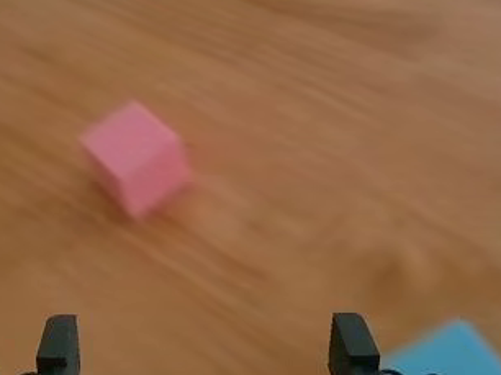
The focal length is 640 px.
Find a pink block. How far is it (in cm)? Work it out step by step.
Pixel: (138, 159)
Edge pixels: (112, 114), (168, 201)
Span in the image = sqrt((168 - 112)^2 + (201 - 114)^2) = 103 px
True span ≈ 4.4 cm
Distance = focal length * true span / span in the image = 640 * 4.4 / 103 = 27.3 cm
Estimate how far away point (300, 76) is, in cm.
31.1
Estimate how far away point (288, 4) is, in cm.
34.4
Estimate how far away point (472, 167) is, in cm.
26.5
